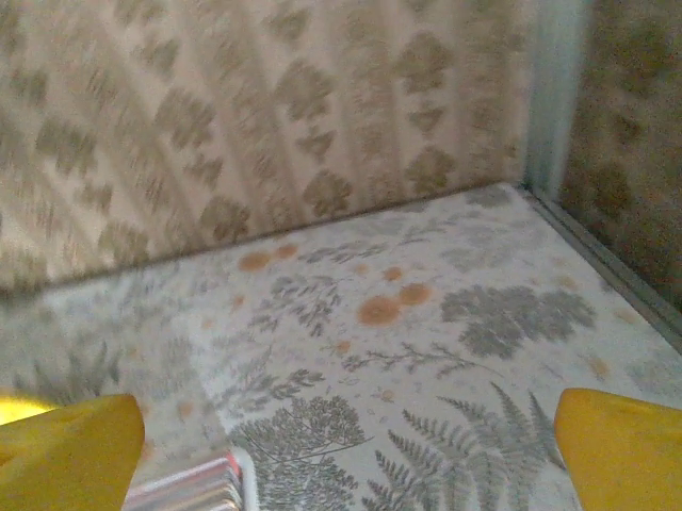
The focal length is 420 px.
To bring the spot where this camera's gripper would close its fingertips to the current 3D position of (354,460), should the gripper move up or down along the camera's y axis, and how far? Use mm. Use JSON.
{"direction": "down", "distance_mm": 111}

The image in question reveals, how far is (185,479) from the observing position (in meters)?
0.248

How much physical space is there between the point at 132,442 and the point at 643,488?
0.098 metres

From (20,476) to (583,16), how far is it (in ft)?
1.799

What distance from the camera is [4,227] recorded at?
51.6 cm

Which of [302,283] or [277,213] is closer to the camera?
[302,283]

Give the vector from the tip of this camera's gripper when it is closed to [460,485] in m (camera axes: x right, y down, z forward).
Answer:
(0.075, 0.116, 0.177)

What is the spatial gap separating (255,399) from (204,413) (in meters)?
0.044

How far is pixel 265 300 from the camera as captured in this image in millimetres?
447

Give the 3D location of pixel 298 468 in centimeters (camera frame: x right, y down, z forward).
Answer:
(-3.3, 15.4, 29.8)

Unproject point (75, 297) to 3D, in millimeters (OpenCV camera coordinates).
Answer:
(-337, 53, 516)

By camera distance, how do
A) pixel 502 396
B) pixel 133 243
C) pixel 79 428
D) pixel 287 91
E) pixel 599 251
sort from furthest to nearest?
1. pixel 133 243
2. pixel 287 91
3. pixel 599 251
4. pixel 502 396
5. pixel 79 428

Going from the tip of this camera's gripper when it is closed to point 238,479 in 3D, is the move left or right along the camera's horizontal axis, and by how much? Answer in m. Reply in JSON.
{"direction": "left", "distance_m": 0.065}

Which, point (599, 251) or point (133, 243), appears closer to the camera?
point (599, 251)

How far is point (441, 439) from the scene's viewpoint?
0.976 ft

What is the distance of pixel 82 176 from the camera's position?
49.3 cm

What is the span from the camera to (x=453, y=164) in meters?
0.556

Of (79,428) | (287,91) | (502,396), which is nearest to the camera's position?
(79,428)

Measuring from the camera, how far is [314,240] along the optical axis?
52.0 cm

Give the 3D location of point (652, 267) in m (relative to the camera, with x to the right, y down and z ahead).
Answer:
(0.309, 0.013, 0.412)

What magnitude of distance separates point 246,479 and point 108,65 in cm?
42.5

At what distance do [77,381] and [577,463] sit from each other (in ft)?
1.476

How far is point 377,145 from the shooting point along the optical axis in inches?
20.70

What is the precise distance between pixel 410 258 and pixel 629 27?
293mm

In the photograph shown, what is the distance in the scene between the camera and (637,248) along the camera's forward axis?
427 mm

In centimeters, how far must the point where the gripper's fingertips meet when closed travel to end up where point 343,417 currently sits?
24.8

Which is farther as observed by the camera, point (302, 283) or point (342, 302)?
point (302, 283)
